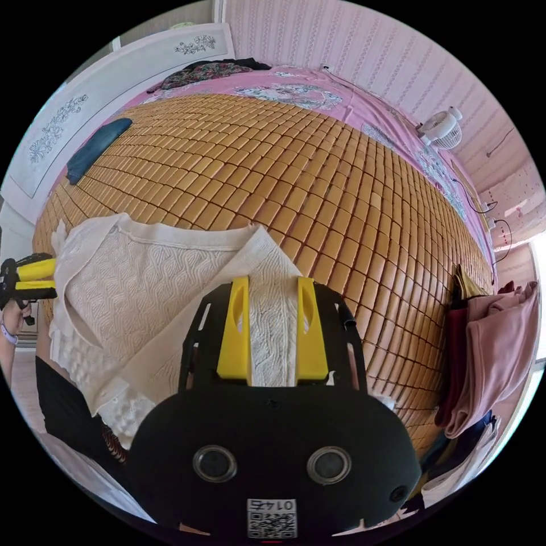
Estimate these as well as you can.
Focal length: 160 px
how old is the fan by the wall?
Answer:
can't tell from the photo
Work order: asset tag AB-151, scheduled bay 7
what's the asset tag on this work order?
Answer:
AB-151
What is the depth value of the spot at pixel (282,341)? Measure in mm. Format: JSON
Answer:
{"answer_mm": 152}
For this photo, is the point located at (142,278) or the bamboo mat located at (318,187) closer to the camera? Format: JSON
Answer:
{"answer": "point located at (142,278)"}
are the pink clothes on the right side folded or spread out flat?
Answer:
folded
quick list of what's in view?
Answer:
A cream textured garment, yellow-and-black grippers, a tiled bamboo-style mat on a bed, a small white fan, a pink patterned sheet and several piles of clothes.
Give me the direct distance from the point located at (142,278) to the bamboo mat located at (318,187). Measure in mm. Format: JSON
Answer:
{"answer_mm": 264}
